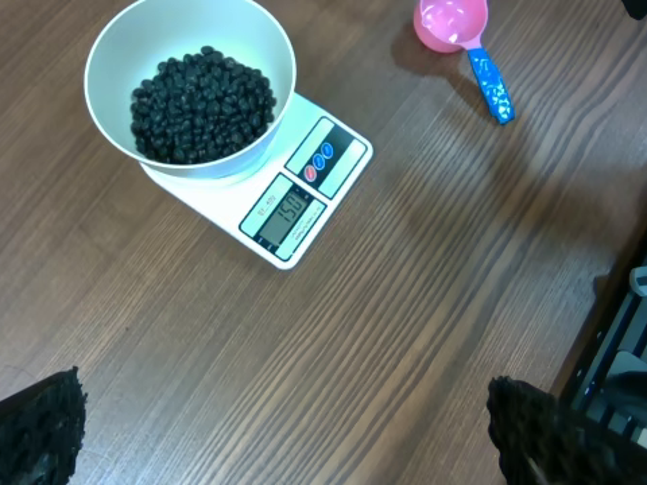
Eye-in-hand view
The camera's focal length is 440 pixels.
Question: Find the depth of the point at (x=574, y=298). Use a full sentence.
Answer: The estimated depth of the point at (x=574, y=298) from the camera is 42.5 cm.

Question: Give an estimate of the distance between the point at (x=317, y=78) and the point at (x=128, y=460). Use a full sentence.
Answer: The real-world distance between the point at (x=317, y=78) and the point at (x=128, y=460) is approximately 40.6 cm.

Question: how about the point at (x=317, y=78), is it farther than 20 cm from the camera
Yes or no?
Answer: Yes

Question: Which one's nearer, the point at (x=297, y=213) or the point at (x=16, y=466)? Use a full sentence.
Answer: In this photo, of the point at (x=297, y=213) and the point at (x=16, y=466), the one closer to the camera is the point at (x=16, y=466).

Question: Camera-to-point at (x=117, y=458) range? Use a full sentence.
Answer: The point at (x=117, y=458) lies at roughly 35.9 cm from the camera.

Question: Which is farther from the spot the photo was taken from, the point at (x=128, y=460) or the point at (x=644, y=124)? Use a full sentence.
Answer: From the camera's viewpoint, the farther of the point at (x=128, y=460) and the point at (x=644, y=124) is the point at (x=644, y=124).

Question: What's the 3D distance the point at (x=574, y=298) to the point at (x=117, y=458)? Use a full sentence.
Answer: The distance from the point at (x=574, y=298) to the point at (x=117, y=458) is 43.7 cm.

